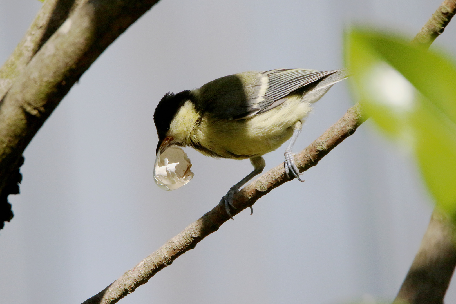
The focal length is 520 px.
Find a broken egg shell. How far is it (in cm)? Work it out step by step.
Pixel: (172, 168)
Opposite edges: (167, 189), (178, 147)
Size in pixels = sqrt((178 - 167)^2 + (189 - 147)^2) = 43 px
Real size ≈ 2.5 cm
Distance = focal length * real size / size in pixels = 520 * 2.5 / 43 = 30.2 cm
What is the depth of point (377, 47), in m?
0.123
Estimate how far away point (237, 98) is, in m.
0.313
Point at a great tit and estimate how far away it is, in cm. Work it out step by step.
Pixel: (244, 116)
Opposite edges: (159, 138), (346, 75)
Size in pixels = sqrt((346 - 159)^2 + (138 - 75)^2) = 197 px
Real size ≈ 12.0 cm
Distance = focal length * real size / size in pixels = 520 * 12.0 / 197 = 31.7 cm
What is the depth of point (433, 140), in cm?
12.1
